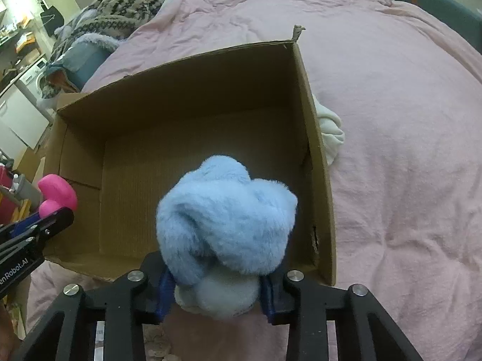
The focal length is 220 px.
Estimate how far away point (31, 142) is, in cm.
187.3
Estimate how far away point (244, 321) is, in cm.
16.7
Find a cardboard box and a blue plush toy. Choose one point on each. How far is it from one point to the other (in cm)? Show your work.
Cardboard box: at (122, 141), depth ~ 29.9 cm
Blue plush toy: at (223, 225), depth ~ 7.4 cm
Offset in the image plane ~ 15.8 cm
Depth offset = 29.9 - 7.4 = 22.5 cm
Total distance = sqrt(offset in the image plane**2 + depth offset**2) = sqrt(15.8**2 + 22.5**2) = 27.5 cm
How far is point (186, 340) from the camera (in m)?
0.171
